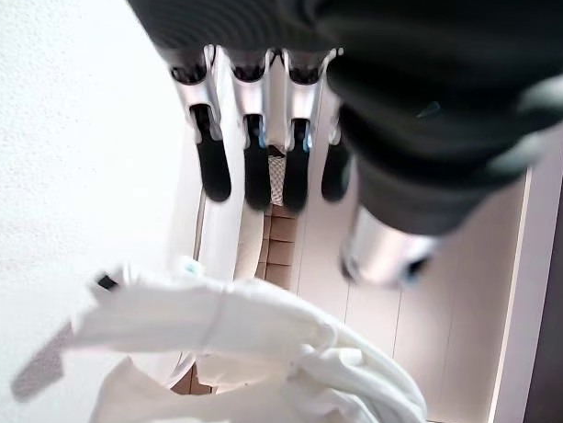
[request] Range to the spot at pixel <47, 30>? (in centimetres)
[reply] approximately 41.5 cm
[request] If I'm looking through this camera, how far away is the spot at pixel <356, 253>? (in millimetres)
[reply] approximately 138 mm
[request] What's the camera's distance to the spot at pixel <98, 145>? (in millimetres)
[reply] approximately 537 mm
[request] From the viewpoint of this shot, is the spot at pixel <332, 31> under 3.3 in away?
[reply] yes
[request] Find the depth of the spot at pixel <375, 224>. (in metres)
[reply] approximately 0.116 m
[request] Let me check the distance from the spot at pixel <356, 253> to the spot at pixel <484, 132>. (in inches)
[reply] approximately 3.4 in
